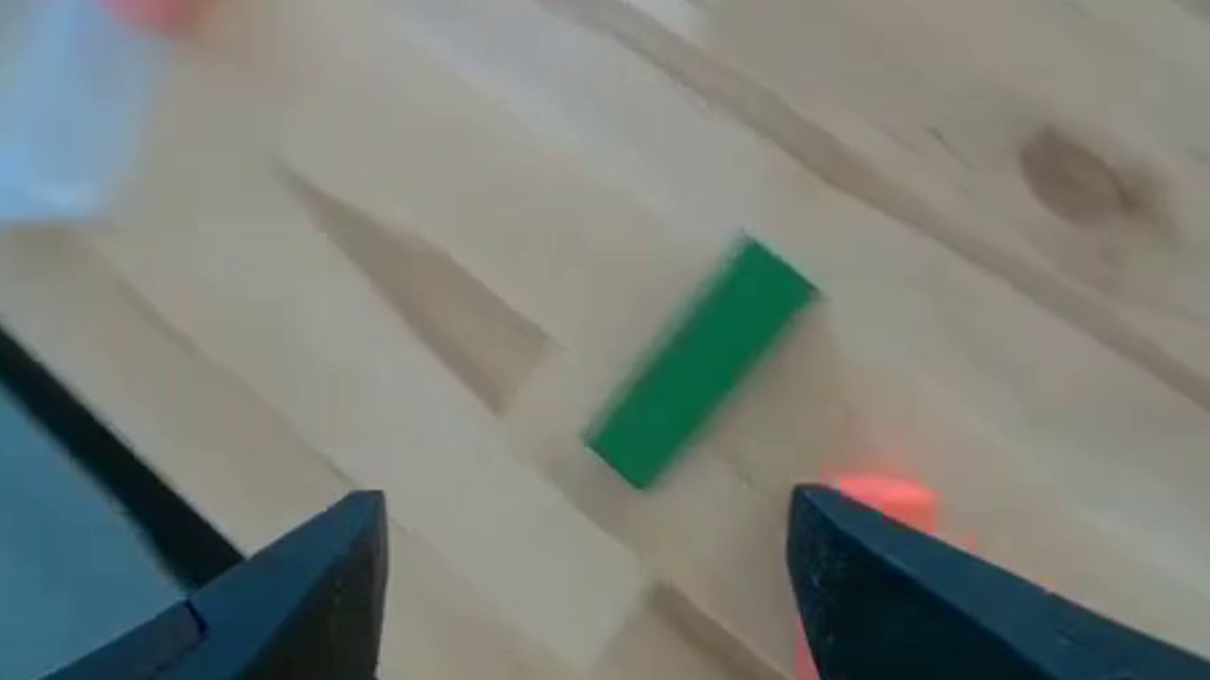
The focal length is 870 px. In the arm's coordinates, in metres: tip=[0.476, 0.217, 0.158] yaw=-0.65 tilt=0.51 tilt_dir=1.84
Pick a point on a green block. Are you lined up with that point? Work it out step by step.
Green block: at (745, 309)
Spot straight below the gripper: (772, 408)
Offset right in the picture ≈ -0.006 m
Offset up in the picture ≈ 0.028 m
Picture right, in the arm's axes = (cos(yaw), sin(yaw)) = (cos(-0.65), sin(-0.65)) = (0.796, -0.605)
Picture up, in the arm's axes = (-sin(yaw), cos(yaw)) = (0.605, 0.796)
Move = offset right · picture right + offset up · picture up = -0.006 · (0.796, -0.605) + 0.028 · (0.605, 0.796) = (0.012, 0.026) m
Goal = tip + move = (0.476, 0.217) + (0.012, 0.026) = (0.488, 0.243) m
Distance to move = √(0.012² + 0.026²) = 0.029 m
Lined up (within 0.02 m)? 0.029 ≥ 0.02, so no
